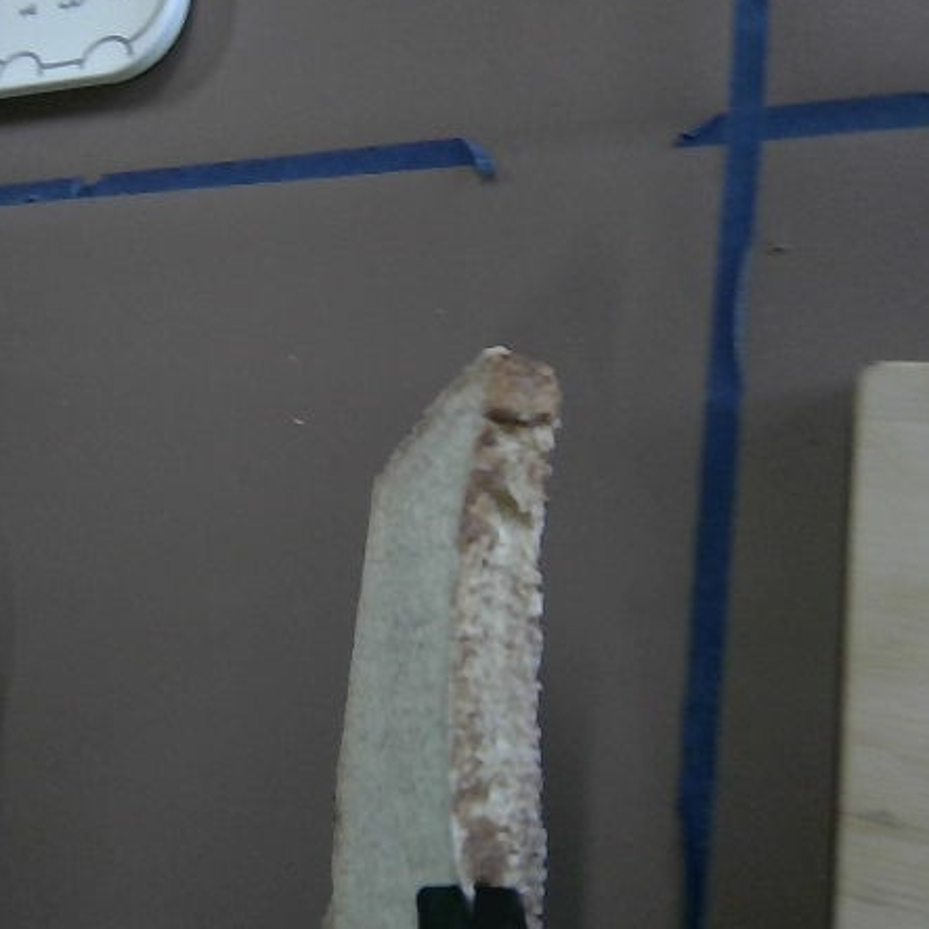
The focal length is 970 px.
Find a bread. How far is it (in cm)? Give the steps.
Position in the image: (439, 751)
Edges: (435, 883), (451, 384)
Span in the image = sqrt((451 - 435)^2 + (883 - 384)^2) = 499 px
True span: about 8.1 cm
Distance from the camera = focal length * true span / span in the image = 970 * 8.1 / 499 = 15.7 cm
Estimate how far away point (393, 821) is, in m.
0.160
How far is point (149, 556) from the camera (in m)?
0.372
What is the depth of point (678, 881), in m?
0.265
